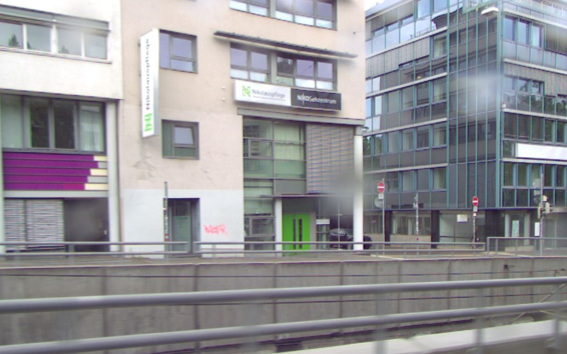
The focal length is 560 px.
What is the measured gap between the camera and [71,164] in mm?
22069

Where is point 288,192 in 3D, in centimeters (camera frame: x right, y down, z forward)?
(21, 81, 2963)

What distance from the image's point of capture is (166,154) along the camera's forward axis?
23.8 metres

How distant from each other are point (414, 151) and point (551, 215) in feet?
35.1

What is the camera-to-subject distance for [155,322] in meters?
11.0

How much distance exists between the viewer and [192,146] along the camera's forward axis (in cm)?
2486

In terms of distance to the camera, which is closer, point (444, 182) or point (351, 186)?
point (351, 186)

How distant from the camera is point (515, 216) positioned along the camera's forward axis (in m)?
39.9

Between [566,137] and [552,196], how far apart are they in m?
5.15

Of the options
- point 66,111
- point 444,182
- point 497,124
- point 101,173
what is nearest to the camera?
point 101,173

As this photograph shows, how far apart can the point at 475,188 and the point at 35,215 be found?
26971 millimetres

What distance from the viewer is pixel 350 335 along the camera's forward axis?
45.9 feet

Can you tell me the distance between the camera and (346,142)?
30.3 metres

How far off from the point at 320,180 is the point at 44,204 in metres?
13.8

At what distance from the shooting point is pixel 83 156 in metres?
22.4

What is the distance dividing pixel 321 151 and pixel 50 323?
822 inches

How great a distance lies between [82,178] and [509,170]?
1120 inches

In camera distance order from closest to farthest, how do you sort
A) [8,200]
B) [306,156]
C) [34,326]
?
[34,326] < [8,200] < [306,156]

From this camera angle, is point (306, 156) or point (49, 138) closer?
point (49, 138)

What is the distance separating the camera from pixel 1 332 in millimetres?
9297

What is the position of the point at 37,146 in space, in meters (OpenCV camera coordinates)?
(-9.68, -1.14, 21.44)

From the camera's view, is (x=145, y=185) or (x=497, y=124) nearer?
(x=145, y=185)

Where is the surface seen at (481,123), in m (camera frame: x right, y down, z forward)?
(12.99, -3.29, 38.45)
